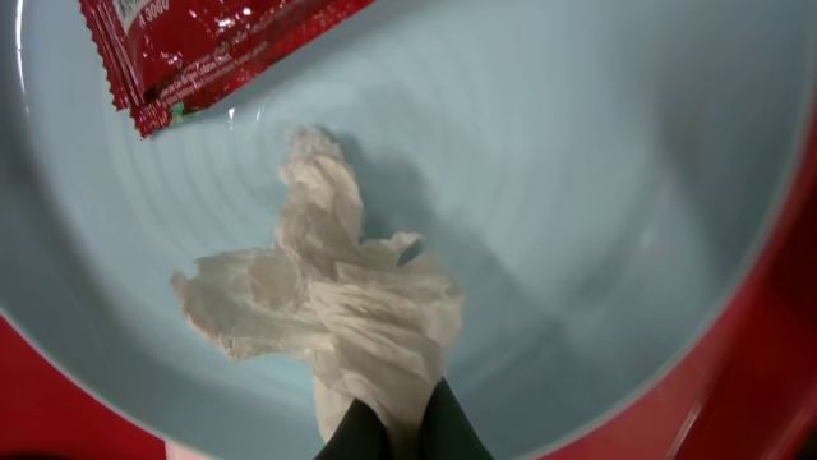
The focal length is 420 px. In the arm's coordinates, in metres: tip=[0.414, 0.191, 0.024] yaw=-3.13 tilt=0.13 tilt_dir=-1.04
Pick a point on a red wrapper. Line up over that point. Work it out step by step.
Red wrapper: at (185, 49)
Going straight down, the gripper lands at: (409, 329)
Offset right in the image ~ -0.044 m
Offset up in the image ~ 0.071 m
Image right, in the arm's axes = (cos(yaw), sin(yaw)) = (cos(-3.13), sin(-3.13)) = (-1.000, -0.012)
Image up, in the arm's axes = (-sin(yaw), cos(yaw)) = (0.012, -1.000)
Move = offset right * image right + offset up * image up = -0.044 * (-1.000, -0.012) + 0.071 * (0.012, -1.000) = (0.045, -0.070) m
New position = tip + move = (0.414, 0.191) + (0.045, -0.070) = (0.459, 0.121) m
Length of the move = sqrt(0.045**2 + (-0.070)**2) = 0.083 m
Lined up before moving (within 0.02 m)? 0.083 >= 0.02, so no
